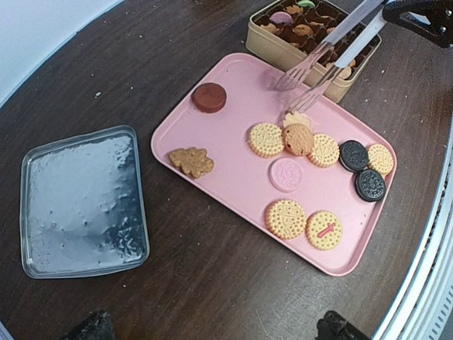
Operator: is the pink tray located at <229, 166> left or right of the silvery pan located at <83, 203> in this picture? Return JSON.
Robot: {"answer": "right"}
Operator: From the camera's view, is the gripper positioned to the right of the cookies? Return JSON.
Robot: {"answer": false}
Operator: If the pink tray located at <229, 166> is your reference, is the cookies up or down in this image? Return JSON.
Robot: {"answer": "down"}
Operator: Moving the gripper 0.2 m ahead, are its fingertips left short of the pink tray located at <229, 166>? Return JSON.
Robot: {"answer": true}
